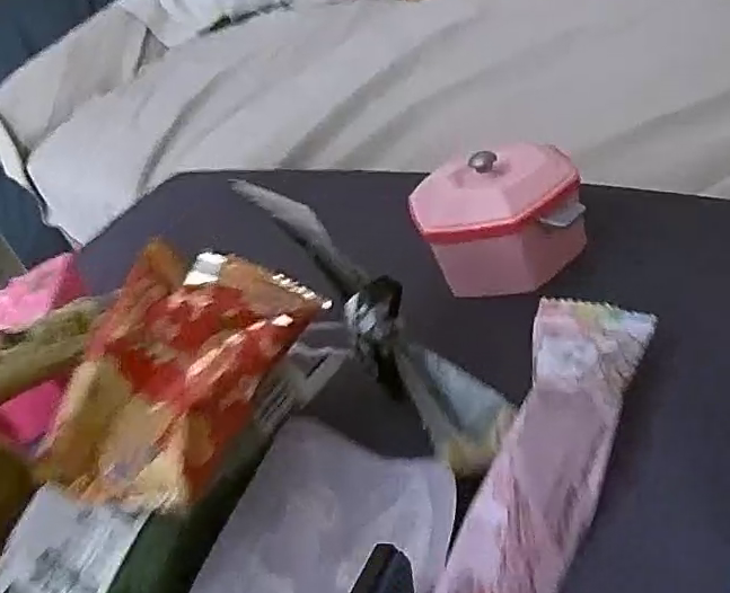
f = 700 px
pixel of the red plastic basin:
Not visible
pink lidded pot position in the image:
x=499, y=231
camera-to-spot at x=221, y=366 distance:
20.0 cm
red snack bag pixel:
x=177, y=383
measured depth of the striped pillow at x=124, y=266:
Not in this picture
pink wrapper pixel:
x=544, y=496
